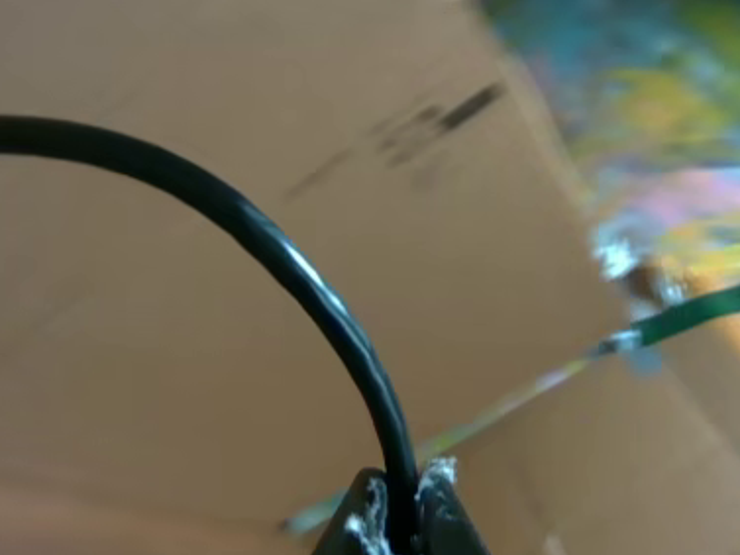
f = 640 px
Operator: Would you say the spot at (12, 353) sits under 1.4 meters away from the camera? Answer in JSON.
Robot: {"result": true}
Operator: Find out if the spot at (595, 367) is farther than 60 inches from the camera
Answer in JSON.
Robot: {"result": false}
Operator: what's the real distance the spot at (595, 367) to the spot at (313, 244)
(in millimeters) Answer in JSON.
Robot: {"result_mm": 640}
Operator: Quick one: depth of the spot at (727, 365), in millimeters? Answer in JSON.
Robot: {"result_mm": 977}
